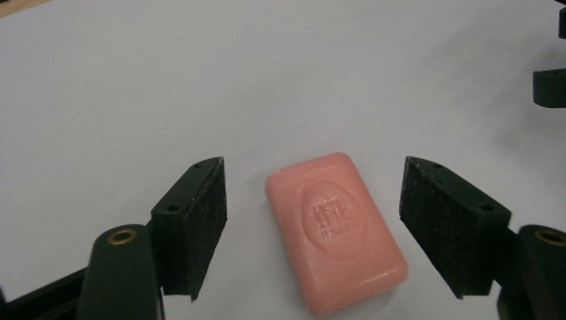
> Tell me if the pink soap bar would slide into a 11cm opening without touching the sides.
(a) Yes
(b) No
a
> What is the true length of the pink soap bar, not its size in pixels?
(a) 2cm
(b) 16cm
(c) 7cm
(d) 3cm
c
> Camera distance of the pink soap bar?
(a) 110cm
(b) 28cm
(c) 14cm
(d) 55cm
c
